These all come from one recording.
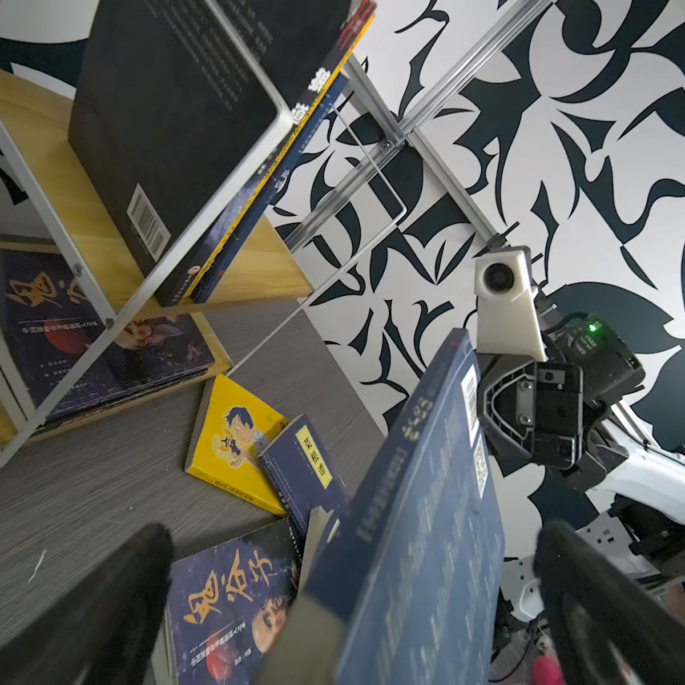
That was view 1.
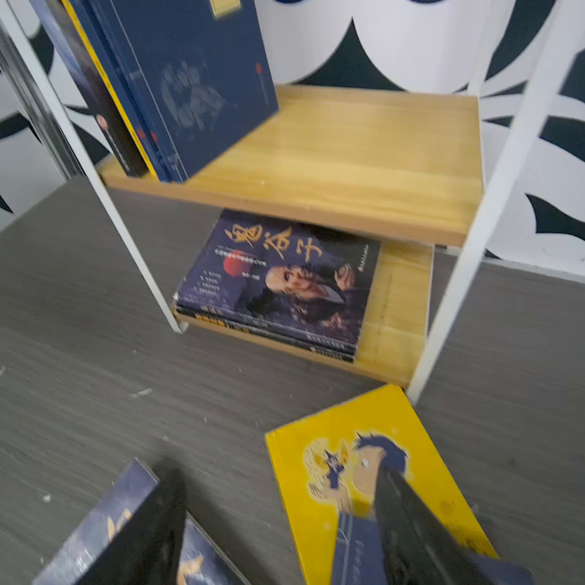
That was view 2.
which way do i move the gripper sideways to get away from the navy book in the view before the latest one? Right
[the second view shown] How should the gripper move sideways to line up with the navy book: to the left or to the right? Left
